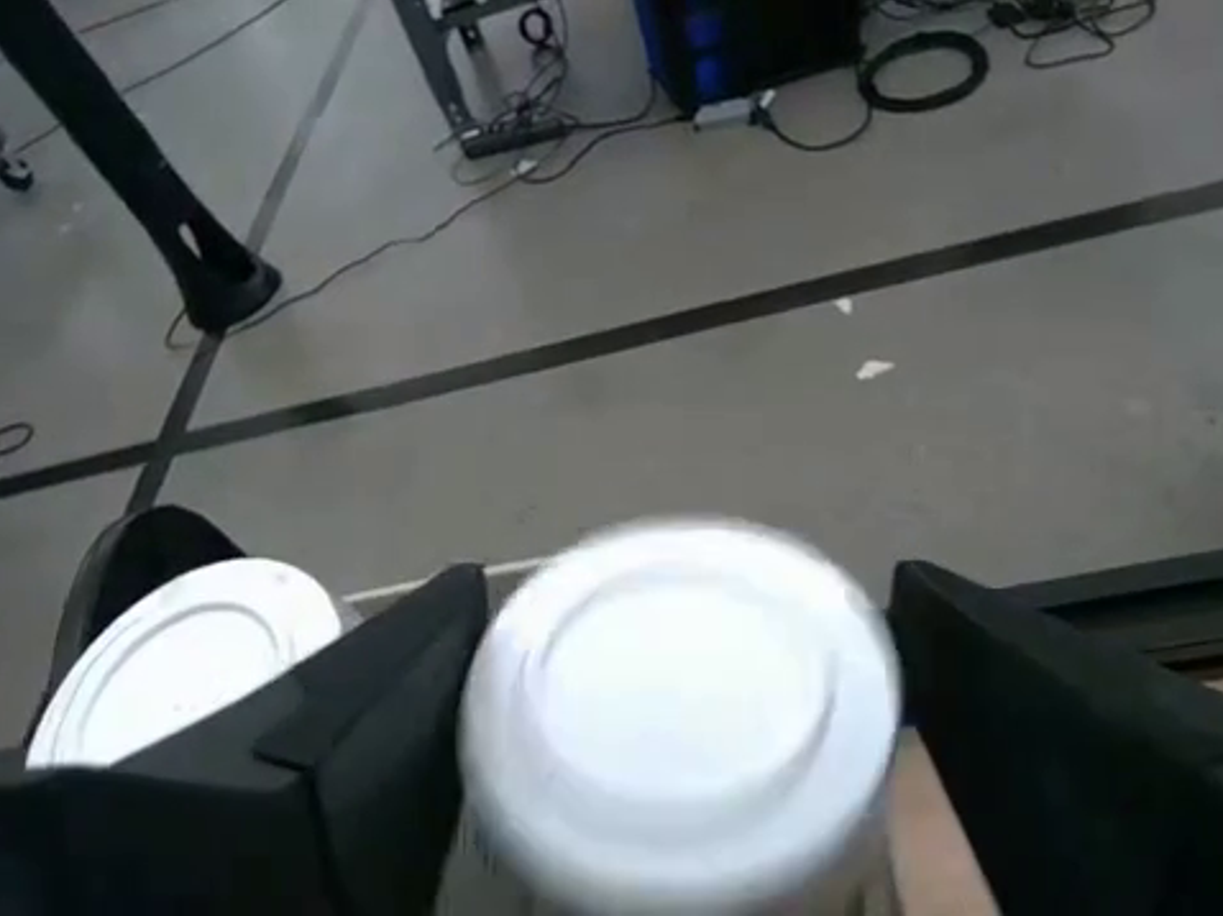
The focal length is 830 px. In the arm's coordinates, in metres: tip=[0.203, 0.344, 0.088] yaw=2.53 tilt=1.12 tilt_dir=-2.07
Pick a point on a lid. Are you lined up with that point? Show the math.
Lid: at (523, 763)
Going straight down, the gripper lands at: (682, 608)
Offset right in the image ≈ -0.017 m
Offset up in the image ≈ -0.024 m
Image right, in the arm's axes = (cos(yaw), sin(yaw)) = (cos(2.53), sin(2.53)) = (-0.819, 0.574)
Image up, in the arm's axes = (-sin(yaw), cos(yaw)) = (-0.574, -0.819)
Move = offset right × image right + offset up × image up = -0.017 × (-0.819, 0.574) + (-0.024) × (-0.574, -0.819) = (0.028, 0.010) m
Target = tip + move = (0.203, 0.344) + (0.028, 0.010) = (0.231, 0.354) m
Distance to move = √(0.028² + 0.010²) = 0.030 m
Lined up (within 0.02 m)? 0.030 ≥ 0.02, so no
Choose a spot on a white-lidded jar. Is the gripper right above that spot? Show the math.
White-lidded jar: at (676, 687)
Going straight down, the gripper lands at: (682, 608)
Offset right in the image ≈ 0.000 m
Offset up in the image ≈ -0.017 m
Image right, in the arm's axes = (cos(yaw), sin(yaw)) = (cos(2.53), sin(2.53)) = (-0.819, 0.574)
Image up, in the arm's axes = (-sin(yaw), cos(yaw)) = (-0.574, -0.819)
Move = offset right × image right + offset up × image up = 0.000 × (-0.819, 0.574) + (-0.017) × (-0.574, -0.819) = (0.010, 0.014) m
Target = tip + move = (0.203, 0.344) + (0.010, 0.014) = (0.213, 0.358) m
Distance to move = √(0.010² + 0.014²) = 0.017 m
Lined up (within 0.02 m)? 0.017 < 0.02, so yes
